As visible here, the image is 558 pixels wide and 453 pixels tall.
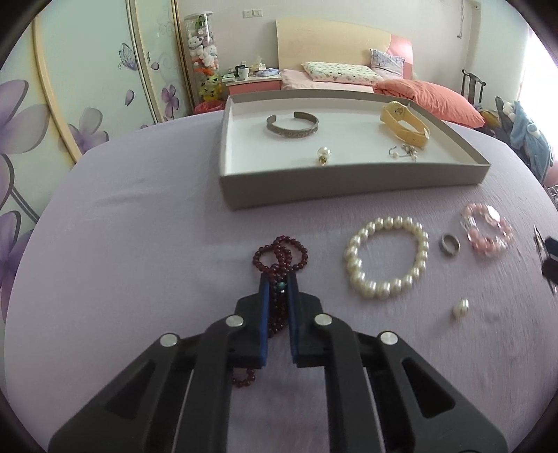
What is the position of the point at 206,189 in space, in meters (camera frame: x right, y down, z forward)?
(-0.066, -0.035, 0.187)

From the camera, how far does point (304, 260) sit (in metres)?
0.14

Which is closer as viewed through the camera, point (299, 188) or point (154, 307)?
point (154, 307)

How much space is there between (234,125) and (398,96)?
131.5 cm

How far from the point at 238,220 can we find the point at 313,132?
6.06 inches

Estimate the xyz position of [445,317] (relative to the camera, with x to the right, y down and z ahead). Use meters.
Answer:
(0.116, 0.063, 0.105)

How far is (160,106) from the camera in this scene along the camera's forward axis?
3.714 feet

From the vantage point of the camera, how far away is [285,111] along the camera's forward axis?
0.28m

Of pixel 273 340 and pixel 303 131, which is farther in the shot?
pixel 303 131

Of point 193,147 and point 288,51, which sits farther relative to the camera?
point 288,51

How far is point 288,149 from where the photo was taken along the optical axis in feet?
0.72

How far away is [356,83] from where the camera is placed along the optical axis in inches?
54.38

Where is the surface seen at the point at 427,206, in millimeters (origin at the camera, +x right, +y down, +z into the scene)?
(141, -20, 167)

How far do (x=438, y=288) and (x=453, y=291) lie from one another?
16mm

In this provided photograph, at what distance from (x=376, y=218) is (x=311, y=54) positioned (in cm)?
211.6

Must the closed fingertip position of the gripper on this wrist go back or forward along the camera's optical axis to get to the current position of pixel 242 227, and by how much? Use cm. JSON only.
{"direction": "forward", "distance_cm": 2.7}

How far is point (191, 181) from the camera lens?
19.6 centimetres

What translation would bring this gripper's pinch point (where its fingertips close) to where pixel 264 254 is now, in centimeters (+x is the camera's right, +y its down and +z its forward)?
(-0.9, -1.7, 1.1)

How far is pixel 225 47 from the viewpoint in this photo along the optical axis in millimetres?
1419

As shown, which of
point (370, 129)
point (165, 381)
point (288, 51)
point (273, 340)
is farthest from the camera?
point (288, 51)

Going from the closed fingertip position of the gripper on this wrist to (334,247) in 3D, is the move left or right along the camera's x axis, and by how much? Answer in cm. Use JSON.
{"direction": "right", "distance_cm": 3.9}

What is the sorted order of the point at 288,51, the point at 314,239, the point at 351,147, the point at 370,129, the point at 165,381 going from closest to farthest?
the point at 165,381 → the point at 314,239 → the point at 351,147 → the point at 370,129 → the point at 288,51

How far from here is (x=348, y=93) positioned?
28.5 centimetres

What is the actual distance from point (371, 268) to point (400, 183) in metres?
0.09

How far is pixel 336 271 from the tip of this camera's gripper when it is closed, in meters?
0.04

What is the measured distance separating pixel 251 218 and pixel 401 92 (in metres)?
1.37

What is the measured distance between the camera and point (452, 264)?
0.13 m
